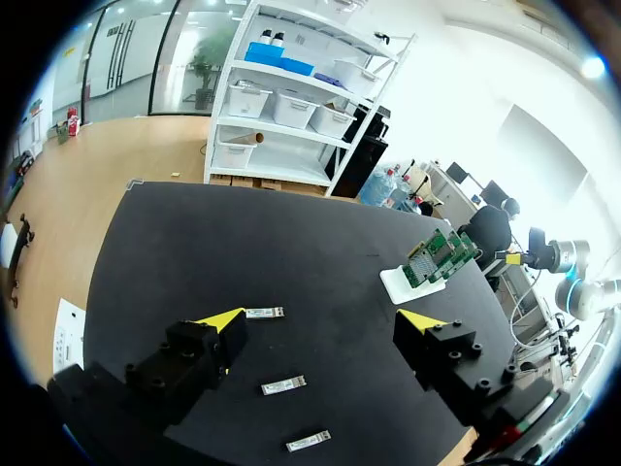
Question: what depth is point (343, 350) at
Measure in centimeters. Format: JSON
Answer: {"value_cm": 26.6}

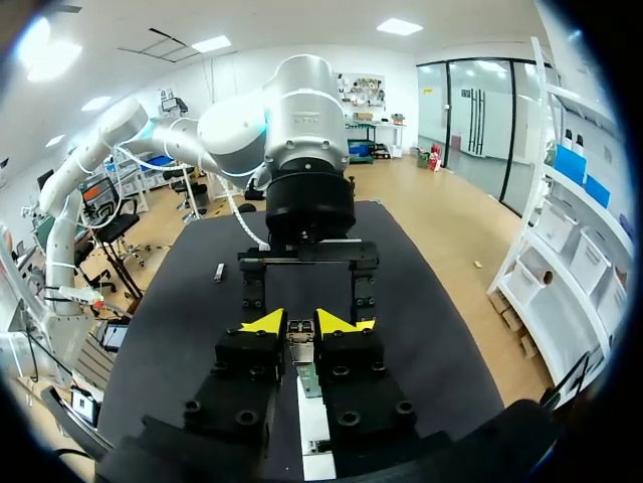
Question: what depth is the module at (299, 337) at
Measure in centimeters. Format: JSON
Answer: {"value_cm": 11.7}

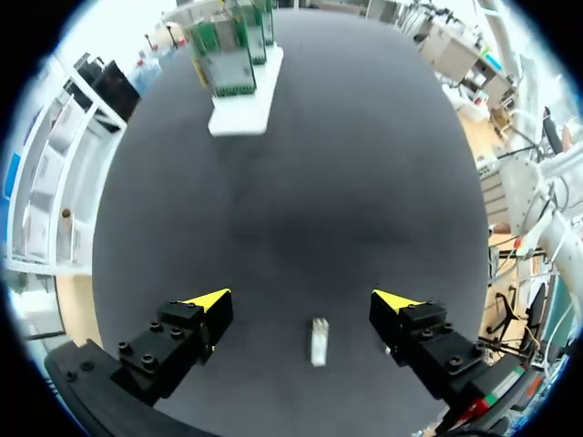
Question: what depth is the module at (318, 342) at
Measure in centimeters. Format: JSON
Answer: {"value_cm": 17.0}

